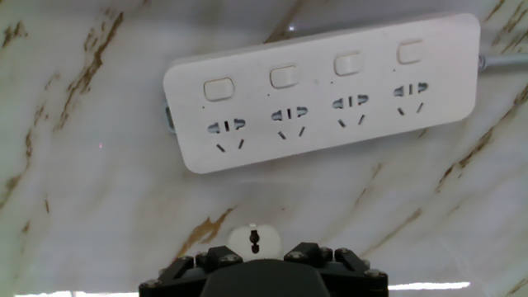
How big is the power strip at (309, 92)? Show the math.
Actual span: about 20.5 cm
Edges: (173, 120), (478, 59)
Apparent span = sqrt((478 - 173)^2 + (120 - 59)^2) = 311 px
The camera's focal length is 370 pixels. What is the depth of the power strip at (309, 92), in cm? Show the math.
Distance from the camera = focal length * actual span / apparent span = 370 * 20.5 / 311 = 24.4 cm
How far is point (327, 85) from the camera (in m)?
0.241
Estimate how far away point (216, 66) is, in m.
0.226
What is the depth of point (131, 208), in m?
0.284
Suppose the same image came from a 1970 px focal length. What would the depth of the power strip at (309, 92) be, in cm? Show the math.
Distance from the camera = focal length * actual span / apparent span = 1970 * 20.5 / 311 = 129.9 cm
